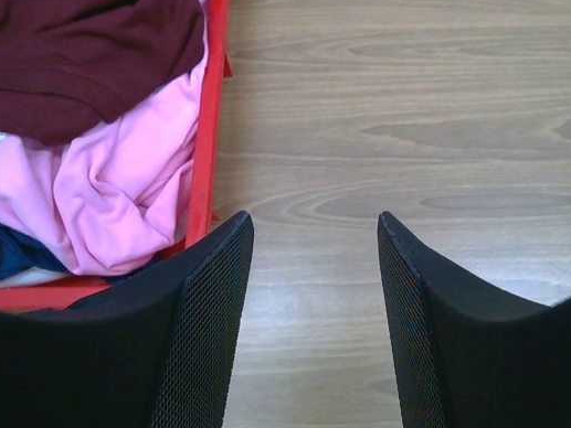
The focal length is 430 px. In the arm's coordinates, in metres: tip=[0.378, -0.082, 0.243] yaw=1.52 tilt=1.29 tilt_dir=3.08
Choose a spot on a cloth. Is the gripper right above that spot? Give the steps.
Cloth: at (103, 199)
Where the gripper would land: (313, 301)
Offset right in the image ≈ -0.151 m
Offset up in the image ≈ 0.061 m
Image right, in the arm's axes = (cos(yaw), sin(yaw)) = (cos(1.52), sin(1.52)) = (0.051, 0.999)
Image up, in the arm's axes = (-sin(yaw), cos(yaw)) = (-0.999, 0.051)
Move = offset right × image right + offset up × image up = -0.151 × (0.051, 0.999) + 0.061 × (-0.999, 0.051) = (-0.069, -0.148) m
Goal = tip + move = (0.378, -0.082) + (-0.069, -0.148) = (0.309, -0.230) m
Length of the move = √((-0.069)² + (-0.148)²) = 0.163 m
Lined up (within 0.02 m)? 0.163 ≥ 0.02, so no
